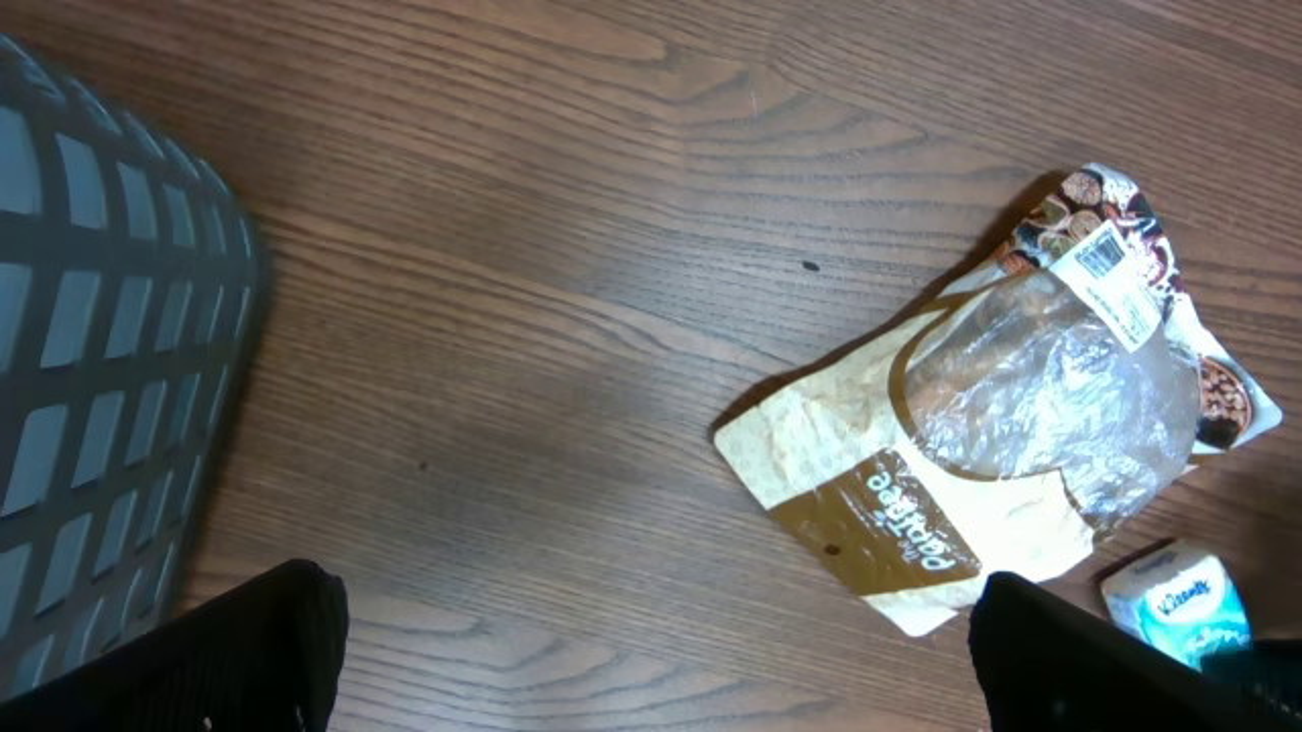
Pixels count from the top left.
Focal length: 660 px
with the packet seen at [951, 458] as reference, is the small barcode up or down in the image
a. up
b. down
a
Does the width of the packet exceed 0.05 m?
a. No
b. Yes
b
